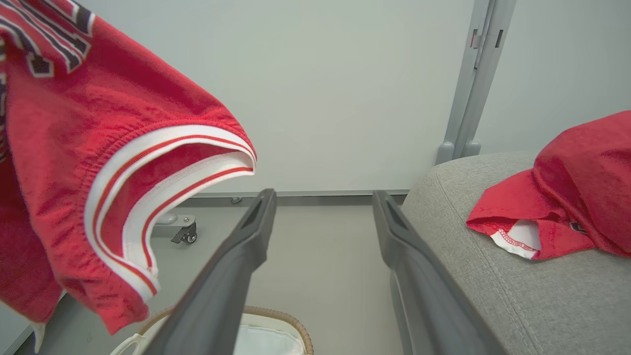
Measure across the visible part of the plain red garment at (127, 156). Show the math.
Real span: about 17.7 cm
Opposite edges: (127, 37), (127, 324)
Span in the image = 324 - 37 = 287 px
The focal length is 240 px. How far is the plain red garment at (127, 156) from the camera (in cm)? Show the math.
Distance from the camera = focal length * real span / span in the image = 240 * 17.7 / 287 = 14.8 cm
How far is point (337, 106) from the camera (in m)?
0.607
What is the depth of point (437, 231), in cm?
31.6
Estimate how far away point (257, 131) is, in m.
0.662
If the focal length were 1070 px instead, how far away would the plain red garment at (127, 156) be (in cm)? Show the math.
Distance from the camera = focal length * real span / span in the image = 1070 * 17.7 / 287 = 66.0 cm
